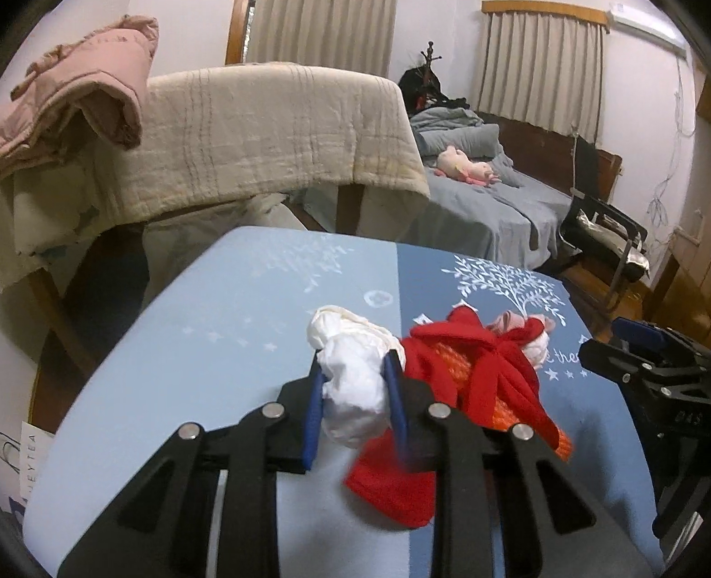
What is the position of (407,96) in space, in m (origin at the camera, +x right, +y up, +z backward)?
(0.566, 2.098, -2.492)

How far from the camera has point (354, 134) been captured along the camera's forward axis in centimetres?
55.6

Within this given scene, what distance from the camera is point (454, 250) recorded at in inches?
35.82

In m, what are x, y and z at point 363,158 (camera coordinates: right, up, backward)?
(0.019, 0.300, -0.594)

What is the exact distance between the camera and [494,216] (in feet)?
2.76

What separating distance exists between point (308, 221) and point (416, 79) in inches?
84.89

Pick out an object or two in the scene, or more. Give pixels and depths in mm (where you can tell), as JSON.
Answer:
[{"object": "beige blanket", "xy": [273, 130], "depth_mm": 461}, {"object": "pink jacket", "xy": [82, 98]}, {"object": "crumpled white tissue wad", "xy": [352, 371], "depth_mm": 100}, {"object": "blue tablecloth", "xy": [218, 339], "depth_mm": 238}]

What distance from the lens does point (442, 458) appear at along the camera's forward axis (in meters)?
0.06

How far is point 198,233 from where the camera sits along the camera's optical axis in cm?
149.5

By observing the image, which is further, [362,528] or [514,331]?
[514,331]

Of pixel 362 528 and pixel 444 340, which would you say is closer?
pixel 362 528

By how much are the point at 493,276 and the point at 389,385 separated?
34.9 cm

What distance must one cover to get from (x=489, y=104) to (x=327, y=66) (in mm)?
1775

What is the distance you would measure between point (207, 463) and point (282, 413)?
0.03 meters

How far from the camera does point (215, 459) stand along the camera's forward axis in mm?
61

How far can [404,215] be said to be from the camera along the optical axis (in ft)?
2.22

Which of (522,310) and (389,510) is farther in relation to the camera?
(522,310)

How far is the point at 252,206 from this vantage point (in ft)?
5.95
